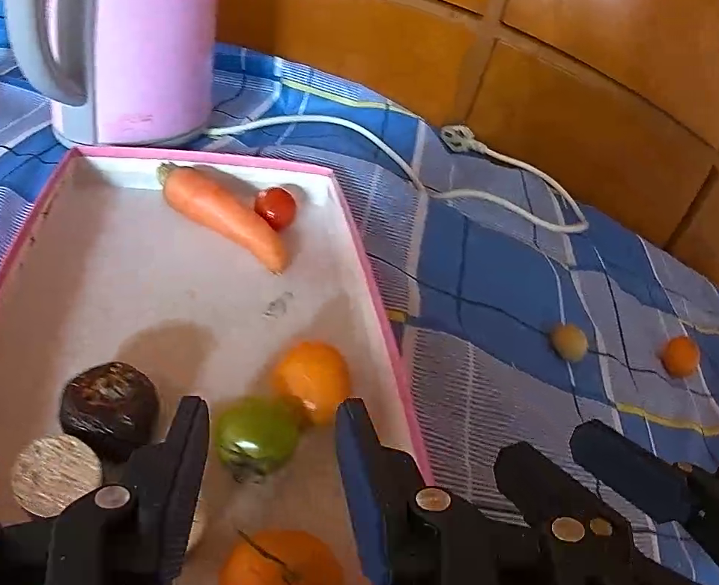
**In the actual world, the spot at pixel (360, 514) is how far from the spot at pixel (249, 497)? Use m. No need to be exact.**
Approx. 0.10m

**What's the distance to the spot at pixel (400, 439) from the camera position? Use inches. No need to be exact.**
Approx. 7in

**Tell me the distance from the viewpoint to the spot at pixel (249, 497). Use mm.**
Approx. 168mm

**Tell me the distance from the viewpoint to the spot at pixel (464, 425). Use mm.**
Approx. 238mm

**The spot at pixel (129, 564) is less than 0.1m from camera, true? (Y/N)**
Y

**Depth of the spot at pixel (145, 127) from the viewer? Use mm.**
Approx. 302mm

